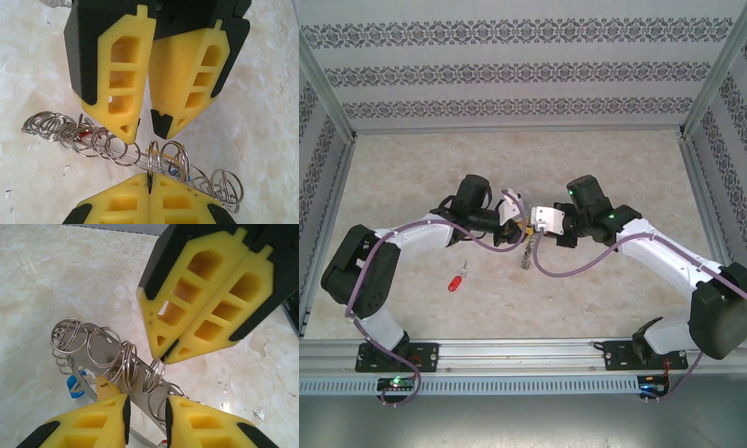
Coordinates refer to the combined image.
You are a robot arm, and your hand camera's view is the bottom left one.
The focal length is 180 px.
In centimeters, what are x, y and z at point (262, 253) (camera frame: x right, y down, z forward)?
(4.1, -2.9, 6.4)

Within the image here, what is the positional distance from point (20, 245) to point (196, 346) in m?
0.51

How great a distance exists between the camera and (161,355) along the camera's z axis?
0.09 metres

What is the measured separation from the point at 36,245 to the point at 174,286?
0.49 metres

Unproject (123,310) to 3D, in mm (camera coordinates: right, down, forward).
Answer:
(-40, -46, 314)

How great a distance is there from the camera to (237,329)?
0.265 ft

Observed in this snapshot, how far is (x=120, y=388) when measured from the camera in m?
0.11

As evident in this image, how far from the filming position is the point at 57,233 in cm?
47.4

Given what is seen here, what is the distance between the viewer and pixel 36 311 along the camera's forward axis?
299mm

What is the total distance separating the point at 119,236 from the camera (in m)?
0.49

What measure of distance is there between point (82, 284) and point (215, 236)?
1.085ft

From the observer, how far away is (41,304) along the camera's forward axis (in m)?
0.31

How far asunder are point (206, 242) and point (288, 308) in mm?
376

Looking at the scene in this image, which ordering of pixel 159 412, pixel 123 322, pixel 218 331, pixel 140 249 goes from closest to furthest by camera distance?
1. pixel 218 331
2. pixel 159 412
3. pixel 123 322
4. pixel 140 249

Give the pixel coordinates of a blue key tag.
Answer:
(74, 386)

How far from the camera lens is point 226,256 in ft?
0.21

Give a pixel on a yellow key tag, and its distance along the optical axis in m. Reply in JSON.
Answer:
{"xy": [107, 387], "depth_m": 0.117}

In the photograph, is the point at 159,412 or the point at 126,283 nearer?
the point at 159,412
